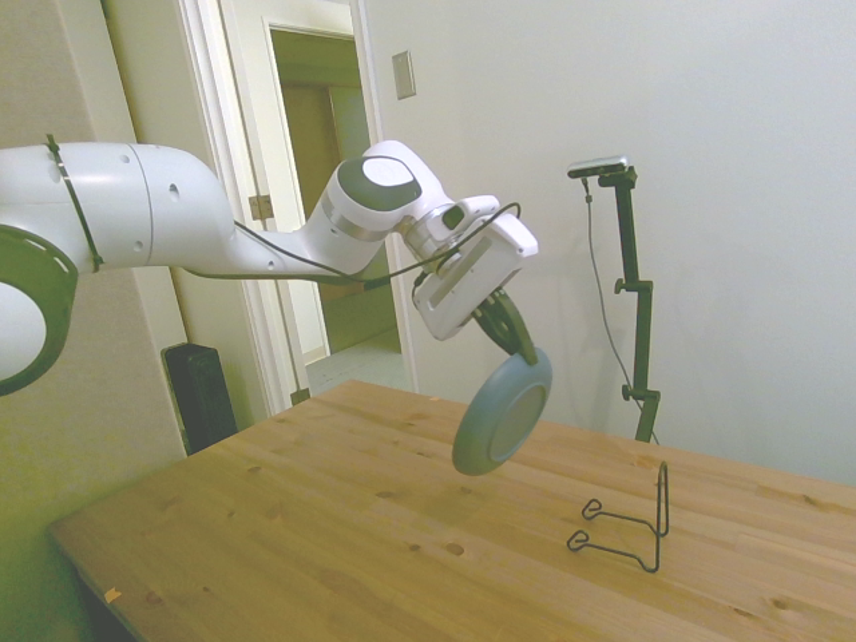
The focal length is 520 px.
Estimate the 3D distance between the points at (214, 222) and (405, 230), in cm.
25.3
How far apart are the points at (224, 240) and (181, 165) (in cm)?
7.8
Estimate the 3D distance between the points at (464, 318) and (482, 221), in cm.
15.5
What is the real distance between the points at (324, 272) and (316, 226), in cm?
5.9
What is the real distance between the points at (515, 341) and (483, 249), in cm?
11.9
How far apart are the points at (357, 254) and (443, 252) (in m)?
0.107
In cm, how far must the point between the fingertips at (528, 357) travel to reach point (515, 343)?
2.6
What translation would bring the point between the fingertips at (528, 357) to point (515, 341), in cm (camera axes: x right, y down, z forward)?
-1.7, -2.0, -0.6
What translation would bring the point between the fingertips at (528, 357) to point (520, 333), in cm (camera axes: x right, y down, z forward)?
-1.1, -3.0, -0.4
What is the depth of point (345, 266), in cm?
67.2
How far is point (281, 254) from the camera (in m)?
0.634
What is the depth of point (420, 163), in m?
0.689
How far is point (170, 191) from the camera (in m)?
0.453
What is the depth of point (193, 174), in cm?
47.2
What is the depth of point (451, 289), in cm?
68.2
